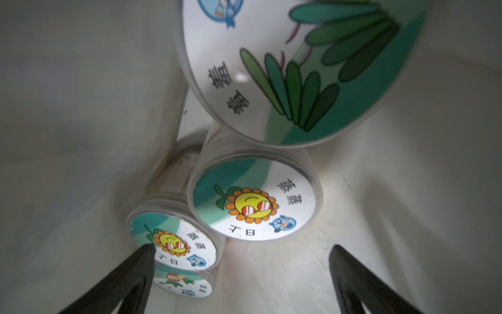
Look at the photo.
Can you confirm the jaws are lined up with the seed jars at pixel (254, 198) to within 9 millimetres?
No.
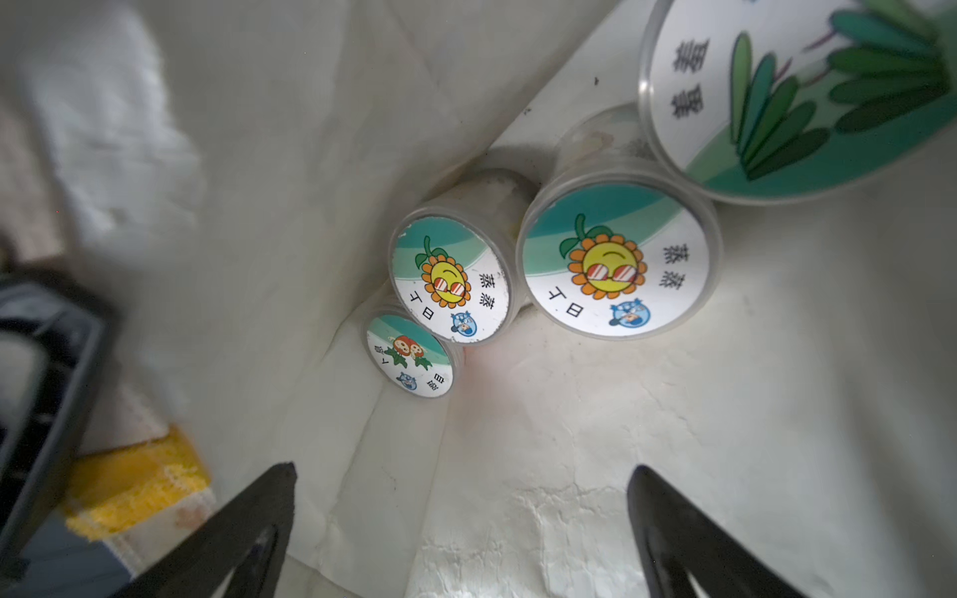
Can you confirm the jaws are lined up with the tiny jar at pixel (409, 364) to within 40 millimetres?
No.
